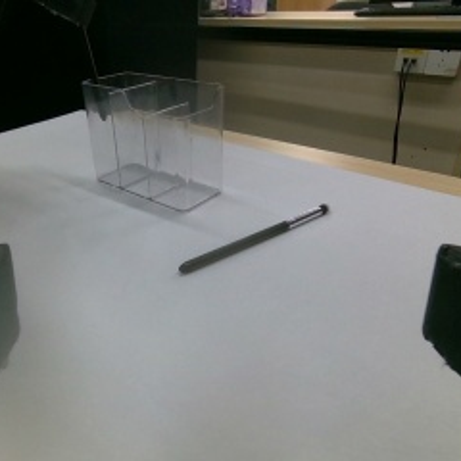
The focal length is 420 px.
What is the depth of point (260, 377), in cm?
21.1
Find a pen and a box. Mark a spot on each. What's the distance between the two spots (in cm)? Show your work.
Pen: pixel (252, 239), depth ~ 31.8 cm
Box: pixel (154, 139), depth ~ 35.1 cm
Offset in the image plane ~ 11.3 cm
Depth offset = 35.1 - 31.8 = 3.3 cm
Straight-line distance = sqrt(offset in the image plane**2 + depth offset**2) = sqrt(11.3**2 + 3.3**2) = 11.8 cm
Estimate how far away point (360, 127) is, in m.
1.441
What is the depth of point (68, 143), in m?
0.556
